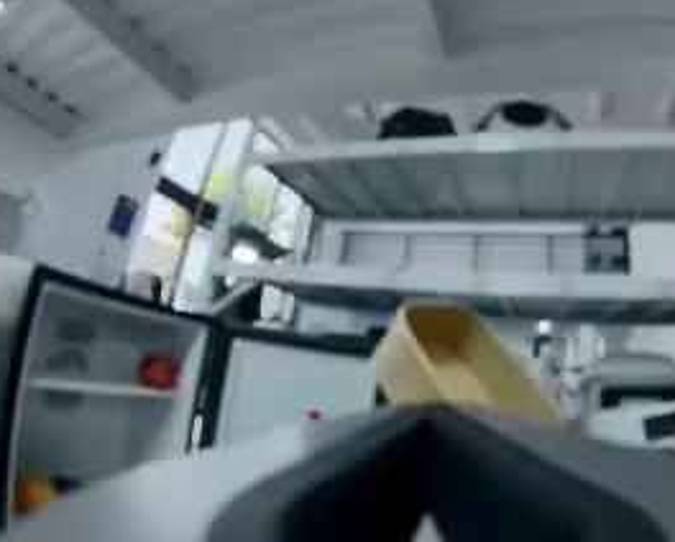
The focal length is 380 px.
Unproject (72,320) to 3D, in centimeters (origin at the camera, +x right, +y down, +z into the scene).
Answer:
(-57.1, 11.8, 79.0)

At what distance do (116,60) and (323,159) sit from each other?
7.780 feet

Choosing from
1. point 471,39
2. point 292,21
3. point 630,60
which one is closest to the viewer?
point 630,60

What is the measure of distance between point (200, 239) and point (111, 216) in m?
1.35

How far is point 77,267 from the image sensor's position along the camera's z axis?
12.379 feet

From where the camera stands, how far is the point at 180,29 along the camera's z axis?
2.12 metres

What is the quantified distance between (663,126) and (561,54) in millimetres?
2023

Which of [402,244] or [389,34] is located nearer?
[389,34]

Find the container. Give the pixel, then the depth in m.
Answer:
[464,359], 0.328 m

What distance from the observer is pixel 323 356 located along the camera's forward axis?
89.8 cm

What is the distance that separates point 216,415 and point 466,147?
930mm

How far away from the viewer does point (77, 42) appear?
2.35m

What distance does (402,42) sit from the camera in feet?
6.19

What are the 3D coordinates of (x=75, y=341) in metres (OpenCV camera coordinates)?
(-0.569, 0.162, 0.796)

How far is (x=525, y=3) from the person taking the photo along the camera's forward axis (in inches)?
55.83

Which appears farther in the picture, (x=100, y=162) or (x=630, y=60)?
(x=100, y=162)

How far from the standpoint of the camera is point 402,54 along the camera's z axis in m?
1.87

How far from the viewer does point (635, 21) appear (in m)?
1.28
